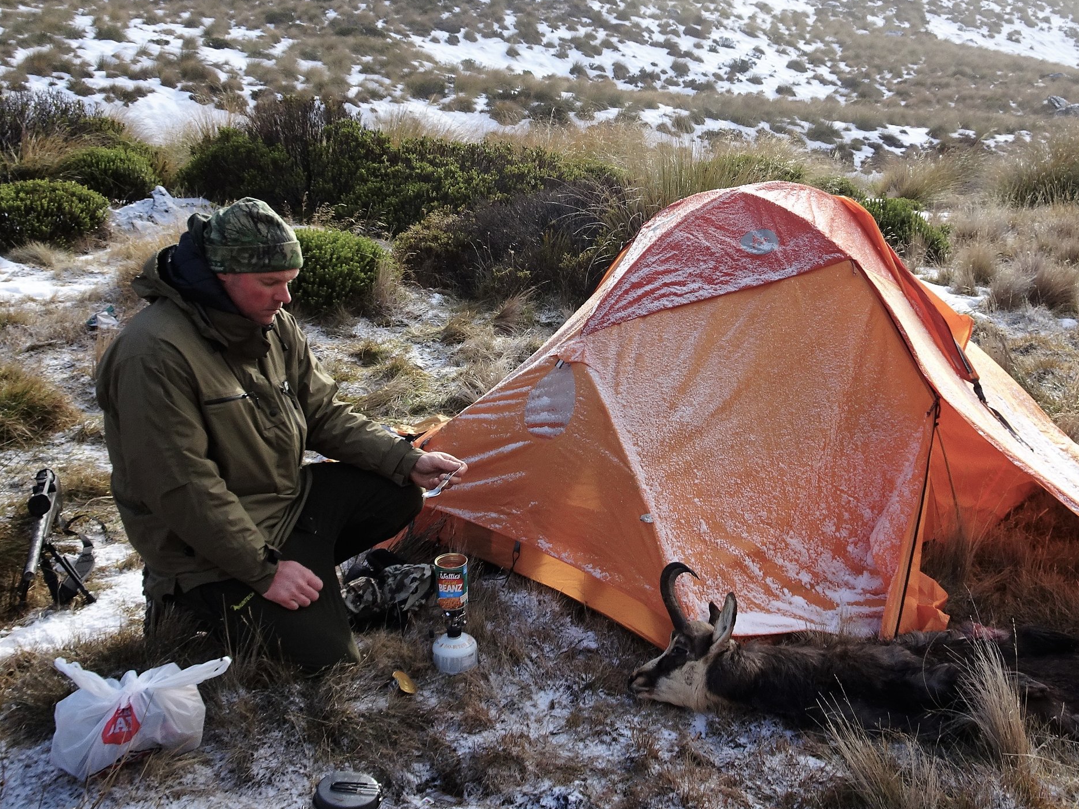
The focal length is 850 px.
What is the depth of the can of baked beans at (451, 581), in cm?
312.7
